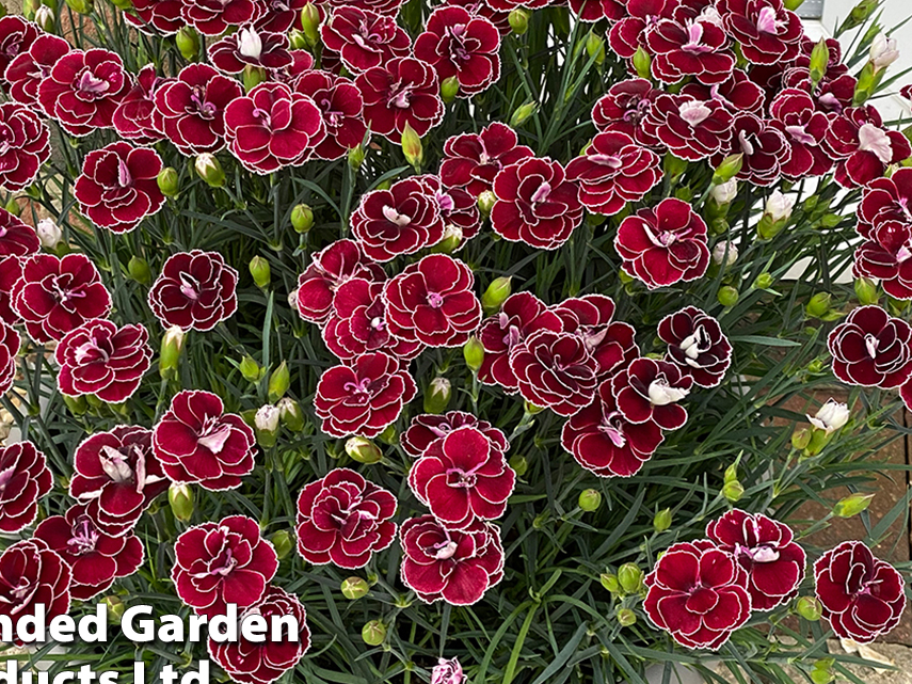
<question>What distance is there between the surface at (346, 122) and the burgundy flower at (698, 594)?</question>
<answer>Approximately 0.244m.</answer>
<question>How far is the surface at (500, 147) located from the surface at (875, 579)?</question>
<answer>Approximately 0.234m.</answer>
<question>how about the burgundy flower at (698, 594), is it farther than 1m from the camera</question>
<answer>Nope.</answer>
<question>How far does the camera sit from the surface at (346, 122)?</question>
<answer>Approximately 0.736m.</answer>
